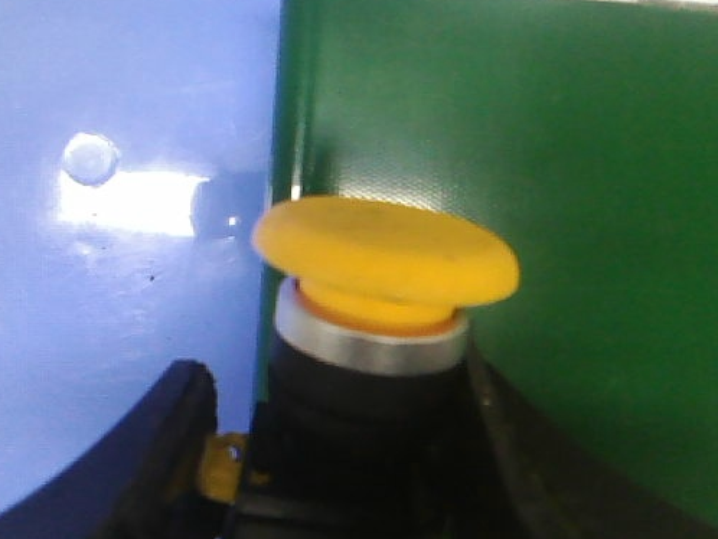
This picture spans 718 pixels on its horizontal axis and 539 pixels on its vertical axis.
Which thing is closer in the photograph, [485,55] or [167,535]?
[167,535]

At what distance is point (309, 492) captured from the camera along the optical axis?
10.5cm

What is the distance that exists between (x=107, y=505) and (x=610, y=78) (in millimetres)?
139

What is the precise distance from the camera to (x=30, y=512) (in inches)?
2.95

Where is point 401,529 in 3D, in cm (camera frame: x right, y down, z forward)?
(0.6, 3.7, 10.4)

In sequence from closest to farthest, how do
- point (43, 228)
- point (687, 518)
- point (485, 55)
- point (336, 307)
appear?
point (687, 518) < point (336, 307) < point (485, 55) < point (43, 228)

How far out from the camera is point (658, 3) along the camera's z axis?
16.3 cm

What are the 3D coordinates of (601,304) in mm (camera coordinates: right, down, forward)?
(56, 8, 167)

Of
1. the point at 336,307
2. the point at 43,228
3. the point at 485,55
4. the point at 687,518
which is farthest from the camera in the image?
the point at 43,228

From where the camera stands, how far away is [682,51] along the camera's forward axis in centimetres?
16.4

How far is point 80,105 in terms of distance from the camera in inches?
8.27

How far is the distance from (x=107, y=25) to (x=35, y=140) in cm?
4.1

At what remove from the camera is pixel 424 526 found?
0.106 m

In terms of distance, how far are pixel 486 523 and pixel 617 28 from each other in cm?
11.8

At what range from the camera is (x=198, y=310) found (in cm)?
21.9

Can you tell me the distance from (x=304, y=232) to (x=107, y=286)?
129mm

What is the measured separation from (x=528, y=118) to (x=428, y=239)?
0.211 feet

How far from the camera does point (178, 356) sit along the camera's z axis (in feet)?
0.718

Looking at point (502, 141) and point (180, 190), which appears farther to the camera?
point (180, 190)

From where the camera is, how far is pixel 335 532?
103 mm

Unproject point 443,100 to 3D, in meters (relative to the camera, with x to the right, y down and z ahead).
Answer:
(0.019, -0.038, 0.158)

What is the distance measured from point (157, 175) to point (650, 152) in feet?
0.451

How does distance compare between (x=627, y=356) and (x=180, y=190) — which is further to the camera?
(x=180, y=190)
